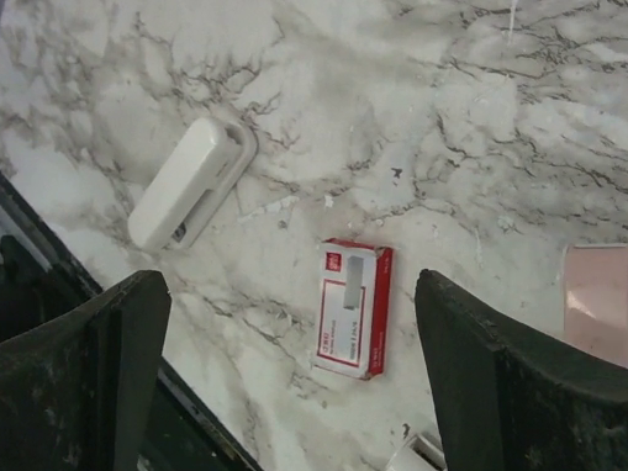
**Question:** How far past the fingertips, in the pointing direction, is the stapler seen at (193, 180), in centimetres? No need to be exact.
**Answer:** 14 centimetres

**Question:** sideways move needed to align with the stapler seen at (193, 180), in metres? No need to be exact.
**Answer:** left: 0.06 metres

